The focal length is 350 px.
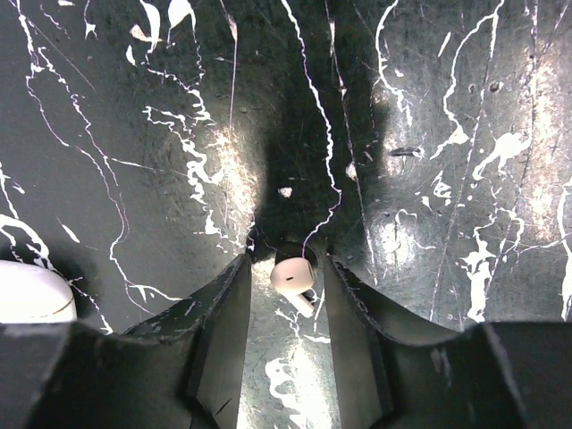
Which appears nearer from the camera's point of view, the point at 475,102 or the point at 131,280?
the point at 475,102

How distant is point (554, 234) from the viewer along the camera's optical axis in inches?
5.36

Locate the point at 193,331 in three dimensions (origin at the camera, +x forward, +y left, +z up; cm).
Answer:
(7.3, 2.0, -2.4)

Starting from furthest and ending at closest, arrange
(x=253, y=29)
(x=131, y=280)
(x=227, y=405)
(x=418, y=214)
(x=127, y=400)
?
(x=131, y=280) → (x=418, y=214) → (x=253, y=29) → (x=227, y=405) → (x=127, y=400)

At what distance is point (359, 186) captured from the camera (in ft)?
0.45

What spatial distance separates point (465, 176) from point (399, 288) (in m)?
0.06

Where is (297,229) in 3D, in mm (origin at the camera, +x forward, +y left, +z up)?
(147, -3, -5)

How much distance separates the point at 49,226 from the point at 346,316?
0.473 feet

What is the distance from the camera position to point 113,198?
0.15 metres

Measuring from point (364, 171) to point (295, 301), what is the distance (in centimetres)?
6.5

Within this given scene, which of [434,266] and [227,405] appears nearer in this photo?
[227,405]

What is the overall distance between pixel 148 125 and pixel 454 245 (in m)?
0.13

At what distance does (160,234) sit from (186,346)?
0.336 ft

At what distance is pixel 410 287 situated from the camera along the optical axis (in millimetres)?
153

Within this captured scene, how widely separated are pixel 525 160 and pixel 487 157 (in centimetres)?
1.4

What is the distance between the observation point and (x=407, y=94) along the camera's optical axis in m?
0.12

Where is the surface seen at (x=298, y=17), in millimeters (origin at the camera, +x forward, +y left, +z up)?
(115, -3, 67)

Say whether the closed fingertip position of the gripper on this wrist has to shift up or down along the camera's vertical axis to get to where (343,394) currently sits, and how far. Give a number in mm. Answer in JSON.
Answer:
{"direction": "down", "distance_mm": 29}

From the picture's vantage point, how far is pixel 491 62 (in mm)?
115

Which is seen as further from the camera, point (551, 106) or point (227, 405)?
point (551, 106)

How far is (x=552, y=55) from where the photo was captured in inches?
4.42

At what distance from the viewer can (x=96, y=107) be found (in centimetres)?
13.5

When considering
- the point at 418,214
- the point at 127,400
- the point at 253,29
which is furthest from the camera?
the point at 418,214

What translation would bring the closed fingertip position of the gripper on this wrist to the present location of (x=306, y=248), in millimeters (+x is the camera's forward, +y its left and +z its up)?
(1, -9, 7)

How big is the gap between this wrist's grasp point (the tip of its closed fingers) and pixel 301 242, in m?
0.01

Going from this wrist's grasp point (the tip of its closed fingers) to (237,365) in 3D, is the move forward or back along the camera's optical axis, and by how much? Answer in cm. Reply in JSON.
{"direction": "back", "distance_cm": 3.7}

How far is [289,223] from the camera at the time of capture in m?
0.15
